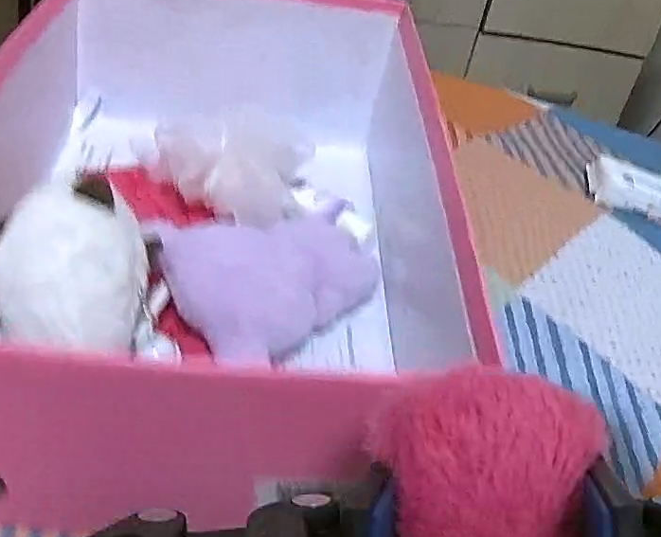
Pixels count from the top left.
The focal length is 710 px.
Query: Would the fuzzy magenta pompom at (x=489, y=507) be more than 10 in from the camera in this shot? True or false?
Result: False
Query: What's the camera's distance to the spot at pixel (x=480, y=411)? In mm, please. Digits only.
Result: 128
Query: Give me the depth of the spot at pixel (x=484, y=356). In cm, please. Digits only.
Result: 21.3
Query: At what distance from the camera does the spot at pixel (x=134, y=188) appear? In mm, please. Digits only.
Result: 398
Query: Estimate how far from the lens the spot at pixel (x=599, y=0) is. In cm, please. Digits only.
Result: 110.5
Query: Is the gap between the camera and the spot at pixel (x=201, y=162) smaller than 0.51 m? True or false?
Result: True
